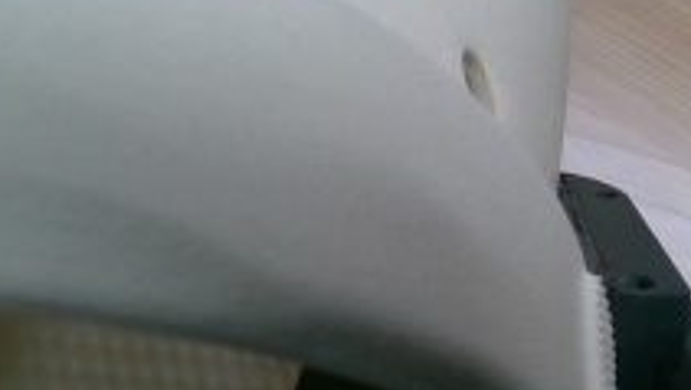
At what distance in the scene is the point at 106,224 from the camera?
5.0 centimetres

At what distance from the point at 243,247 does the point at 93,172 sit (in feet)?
0.036

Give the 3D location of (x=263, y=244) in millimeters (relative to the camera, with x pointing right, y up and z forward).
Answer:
(-6, -4, 52)

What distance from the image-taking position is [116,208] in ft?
0.163

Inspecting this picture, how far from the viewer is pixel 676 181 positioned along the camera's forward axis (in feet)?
0.605

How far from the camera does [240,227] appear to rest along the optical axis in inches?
2.05

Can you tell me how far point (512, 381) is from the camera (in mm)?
61

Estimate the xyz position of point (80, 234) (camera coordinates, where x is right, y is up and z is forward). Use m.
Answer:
(-0.017, -0.003, 0.049)

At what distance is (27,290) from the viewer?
4.8cm

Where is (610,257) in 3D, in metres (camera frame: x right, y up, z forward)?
(0.032, -0.008, 0.083)

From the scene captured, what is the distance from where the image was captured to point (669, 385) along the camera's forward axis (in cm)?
7.3

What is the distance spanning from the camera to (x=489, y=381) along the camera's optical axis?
0.197 ft

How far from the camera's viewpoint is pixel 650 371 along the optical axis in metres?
0.075
